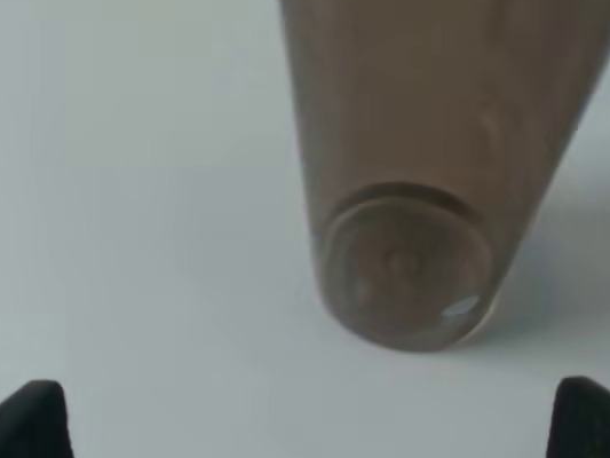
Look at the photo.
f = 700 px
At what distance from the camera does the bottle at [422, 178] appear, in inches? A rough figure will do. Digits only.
8
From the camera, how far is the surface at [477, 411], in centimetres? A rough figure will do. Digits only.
26
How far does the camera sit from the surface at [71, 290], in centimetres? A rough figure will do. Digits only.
30
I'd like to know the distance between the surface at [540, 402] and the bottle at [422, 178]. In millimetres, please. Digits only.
117
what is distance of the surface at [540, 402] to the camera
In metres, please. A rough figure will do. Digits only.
0.26
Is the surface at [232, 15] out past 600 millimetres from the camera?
no
